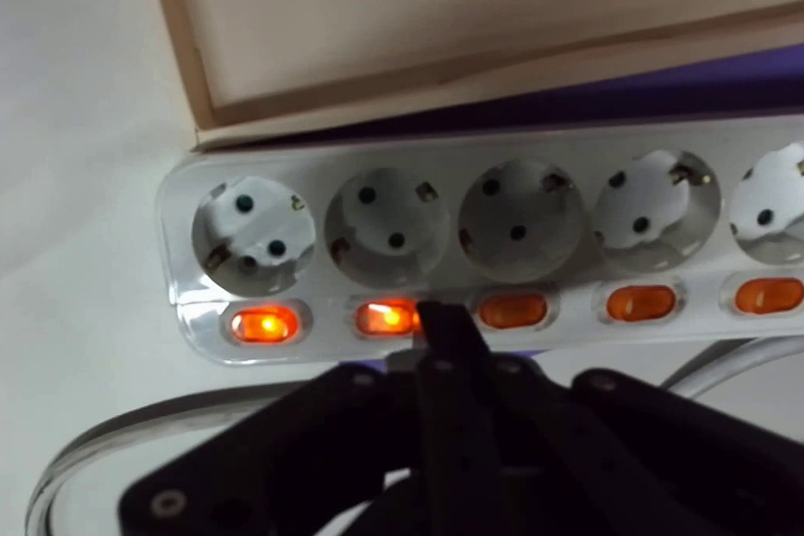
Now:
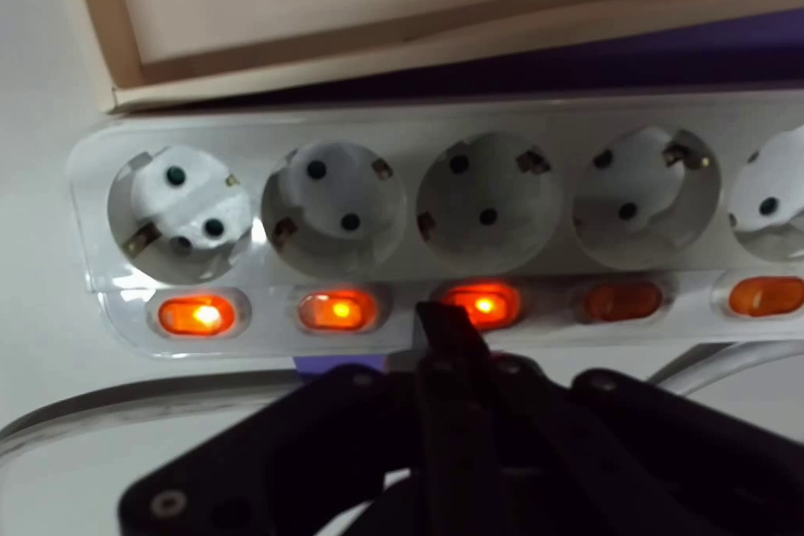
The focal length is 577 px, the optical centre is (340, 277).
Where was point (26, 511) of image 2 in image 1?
[91, 518]
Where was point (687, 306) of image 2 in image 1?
[698, 306]
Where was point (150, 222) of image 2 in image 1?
[222, 243]
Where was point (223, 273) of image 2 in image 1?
[289, 286]
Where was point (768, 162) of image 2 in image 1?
[761, 178]
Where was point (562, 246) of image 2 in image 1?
[585, 255]
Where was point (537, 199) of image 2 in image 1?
[560, 215]
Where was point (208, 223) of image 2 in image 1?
[272, 244]
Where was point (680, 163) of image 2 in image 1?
[685, 181]
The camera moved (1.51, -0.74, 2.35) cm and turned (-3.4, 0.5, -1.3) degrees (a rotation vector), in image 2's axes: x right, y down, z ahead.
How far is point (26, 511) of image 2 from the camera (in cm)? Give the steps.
In image 1: (91, 518)
Lens distortion: small
Without the rotation = (91, 518) rotated by (3.4, -0.5, 1.3) degrees = (86, 474)
Shift in x = 86 - 26 = 60 px
Pixels from centre = 86 - 340 = -254 px
Depth = (focal length × move right - pixels from centre × move ahead) / shift = (577 × 1.51 - (-254) × 2.35) / 60 = (871.27 - (-596.9)) / 60 = 1468.17 / 60 = 24.5 cm
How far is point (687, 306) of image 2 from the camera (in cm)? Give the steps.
In image 1: (698, 306)
Lens distortion: small
Without the rotation = (698, 306) rotated by (3.4, -0.5, 1.3) degrees = (690, 280)
Shift in y = 280 - 306 = -26 px
Pixels from centre = 280 - 277 = 3 px
Depth = (focal length × move down - pixels from centre × move ahead) / shift = (577 × (-0.74) - 3 × 2.35) / (-26) = (-426.98 - 7.05) / (-26) = -434.03 / (-26) = 16.7 cm
